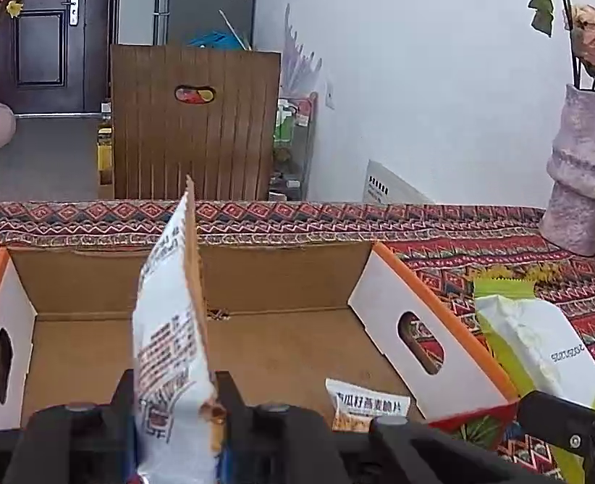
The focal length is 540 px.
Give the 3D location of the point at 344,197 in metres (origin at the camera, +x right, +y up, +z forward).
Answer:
(0.168, 0.157, 1.919)

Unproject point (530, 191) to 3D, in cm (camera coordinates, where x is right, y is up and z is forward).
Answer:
(49.8, 10.4, 107.0)

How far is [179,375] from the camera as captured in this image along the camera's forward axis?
0.349 ft

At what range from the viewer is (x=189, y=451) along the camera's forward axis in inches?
4.08

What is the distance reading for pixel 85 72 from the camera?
4288 mm

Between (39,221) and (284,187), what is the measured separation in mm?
1683

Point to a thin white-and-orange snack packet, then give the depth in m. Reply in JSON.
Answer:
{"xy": [175, 347], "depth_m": 0.111}

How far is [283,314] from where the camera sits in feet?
1.587

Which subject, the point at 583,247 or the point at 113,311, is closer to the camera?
the point at 113,311

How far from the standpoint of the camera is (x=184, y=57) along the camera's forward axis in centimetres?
117.6

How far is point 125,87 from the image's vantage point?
1142 mm

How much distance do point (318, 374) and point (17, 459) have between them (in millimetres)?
355

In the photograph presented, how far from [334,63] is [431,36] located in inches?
25.81

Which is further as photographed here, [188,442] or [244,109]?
[244,109]

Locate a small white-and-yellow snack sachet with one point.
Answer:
(368,405)

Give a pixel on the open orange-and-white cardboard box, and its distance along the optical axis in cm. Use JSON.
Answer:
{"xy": [418, 340], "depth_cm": 41.9}

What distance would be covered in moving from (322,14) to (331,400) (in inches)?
77.25

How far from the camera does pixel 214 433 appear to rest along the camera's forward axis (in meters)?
0.103

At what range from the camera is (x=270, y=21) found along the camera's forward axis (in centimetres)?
269.7
